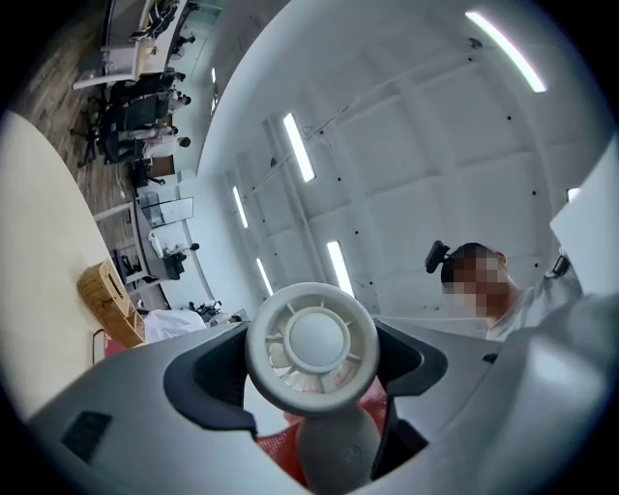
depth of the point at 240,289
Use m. 4.85 meters
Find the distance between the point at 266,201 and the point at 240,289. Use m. 3.17 meters
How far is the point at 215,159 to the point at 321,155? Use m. 3.48 meters
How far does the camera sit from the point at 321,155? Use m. 2.72 meters
